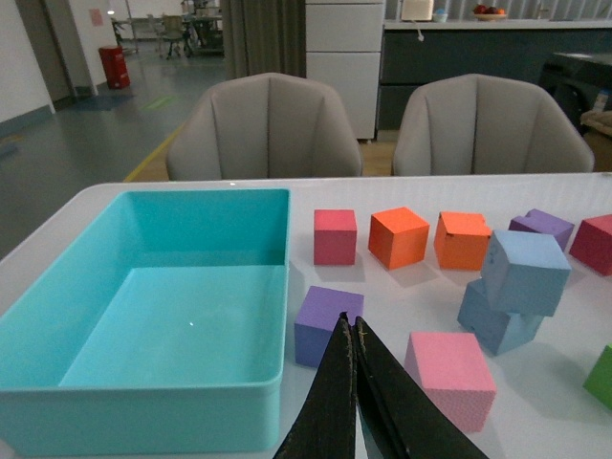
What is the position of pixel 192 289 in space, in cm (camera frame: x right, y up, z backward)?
(-15.0, -7.2, -50.8)

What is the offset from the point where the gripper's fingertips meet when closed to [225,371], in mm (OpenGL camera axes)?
(-92, -120, -293)

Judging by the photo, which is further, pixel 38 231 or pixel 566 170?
pixel 566 170

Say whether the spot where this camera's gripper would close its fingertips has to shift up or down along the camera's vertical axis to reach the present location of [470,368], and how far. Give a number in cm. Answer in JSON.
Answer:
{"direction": "down", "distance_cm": 9.1}

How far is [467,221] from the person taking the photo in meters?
0.529

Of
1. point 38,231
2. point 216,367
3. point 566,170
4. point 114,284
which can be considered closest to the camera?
point 216,367

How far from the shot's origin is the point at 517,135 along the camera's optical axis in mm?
962

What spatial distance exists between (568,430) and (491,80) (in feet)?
2.970

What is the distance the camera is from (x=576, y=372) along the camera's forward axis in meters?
0.389

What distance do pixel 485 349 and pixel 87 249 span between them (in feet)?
1.515

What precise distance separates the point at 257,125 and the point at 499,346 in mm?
796

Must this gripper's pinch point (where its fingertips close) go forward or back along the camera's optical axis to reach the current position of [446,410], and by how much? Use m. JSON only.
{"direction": "forward", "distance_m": 0.216}

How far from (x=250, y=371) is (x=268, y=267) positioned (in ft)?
0.594

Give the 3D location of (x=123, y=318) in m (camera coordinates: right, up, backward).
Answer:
(-0.221, -0.102, -0.461)

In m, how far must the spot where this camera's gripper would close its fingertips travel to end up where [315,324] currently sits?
0.270

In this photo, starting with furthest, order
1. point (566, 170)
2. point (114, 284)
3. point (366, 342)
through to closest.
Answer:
point (566, 170) > point (114, 284) > point (366, 342)

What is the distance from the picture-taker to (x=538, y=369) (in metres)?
0.394

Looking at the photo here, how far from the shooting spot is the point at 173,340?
43.1 centimetres

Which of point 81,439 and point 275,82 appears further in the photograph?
point 275,82

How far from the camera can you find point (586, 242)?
1.750ft

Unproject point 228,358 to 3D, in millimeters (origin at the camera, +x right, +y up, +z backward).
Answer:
(-83, -132, -410)

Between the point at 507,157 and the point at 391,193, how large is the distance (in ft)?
1.398

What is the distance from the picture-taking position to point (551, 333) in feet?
1.429

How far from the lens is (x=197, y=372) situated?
15.54 inches

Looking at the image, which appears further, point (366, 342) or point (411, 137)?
point (411, 137)

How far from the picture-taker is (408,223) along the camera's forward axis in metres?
0.524

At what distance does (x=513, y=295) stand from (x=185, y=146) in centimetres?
80.4
